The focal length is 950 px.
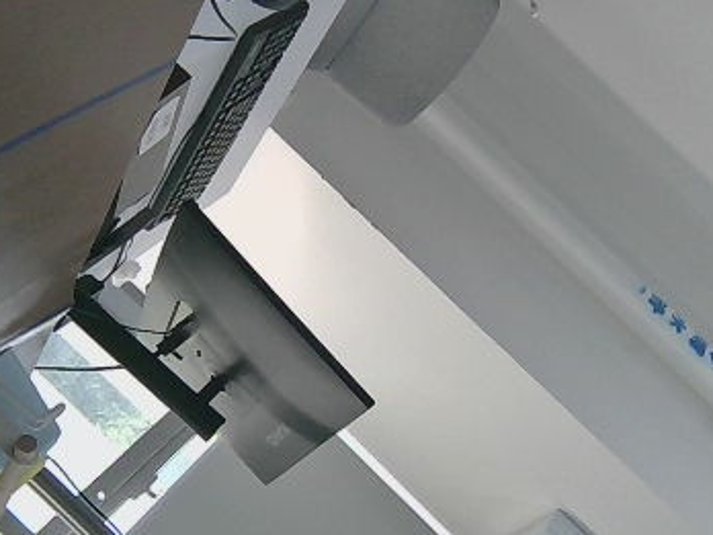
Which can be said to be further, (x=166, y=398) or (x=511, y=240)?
(x=511, y=240)

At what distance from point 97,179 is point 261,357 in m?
0.354

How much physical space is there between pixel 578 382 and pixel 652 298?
1.009 ft

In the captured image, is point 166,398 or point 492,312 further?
point 492,312

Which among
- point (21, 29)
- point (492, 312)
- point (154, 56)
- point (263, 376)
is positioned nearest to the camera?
point (21, 29)

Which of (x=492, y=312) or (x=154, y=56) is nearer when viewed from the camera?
(x=154, y=56)

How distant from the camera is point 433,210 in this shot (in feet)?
8.439

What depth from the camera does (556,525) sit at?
2.621m

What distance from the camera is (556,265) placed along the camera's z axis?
2660mm

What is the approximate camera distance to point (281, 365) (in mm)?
1134

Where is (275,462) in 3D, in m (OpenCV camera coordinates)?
(-0.118, 0.283, 1.368)

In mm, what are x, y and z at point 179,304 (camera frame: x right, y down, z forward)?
(-232, 48, 1243)

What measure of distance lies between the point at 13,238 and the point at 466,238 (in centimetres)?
183.7

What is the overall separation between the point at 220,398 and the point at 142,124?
1.856 ft

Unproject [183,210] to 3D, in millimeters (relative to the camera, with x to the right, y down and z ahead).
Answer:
(-198, -65, 1089)

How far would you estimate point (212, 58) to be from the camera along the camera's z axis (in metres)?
1.235

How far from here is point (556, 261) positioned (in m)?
2.662

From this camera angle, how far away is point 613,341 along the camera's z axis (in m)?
2.622

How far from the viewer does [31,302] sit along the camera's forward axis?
1013mm

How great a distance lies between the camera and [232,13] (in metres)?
1.174

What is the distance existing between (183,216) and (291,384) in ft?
0.787

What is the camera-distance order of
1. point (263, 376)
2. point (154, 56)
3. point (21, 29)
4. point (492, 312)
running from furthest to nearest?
point (492, 312) > point (263, 376) > point (154, 56) > point (21, 29)

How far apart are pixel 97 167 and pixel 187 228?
24.4 cm
